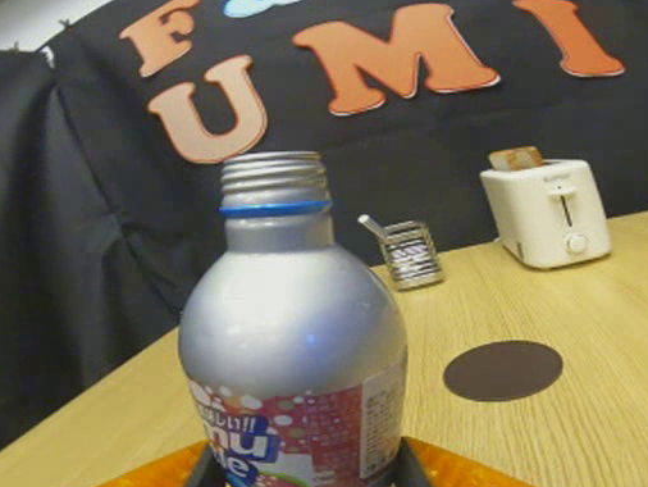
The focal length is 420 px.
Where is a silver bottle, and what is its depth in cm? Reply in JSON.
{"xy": [292, 335], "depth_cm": 9.9}
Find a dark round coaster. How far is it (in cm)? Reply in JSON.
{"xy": [505, 371], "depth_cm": 29.3}
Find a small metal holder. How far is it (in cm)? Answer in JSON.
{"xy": [410, 251], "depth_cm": 59.8}
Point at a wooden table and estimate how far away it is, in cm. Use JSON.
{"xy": [619, 437], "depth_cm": 17.5}
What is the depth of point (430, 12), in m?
0.639
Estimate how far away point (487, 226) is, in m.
0.799
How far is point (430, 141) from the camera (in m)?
0.774
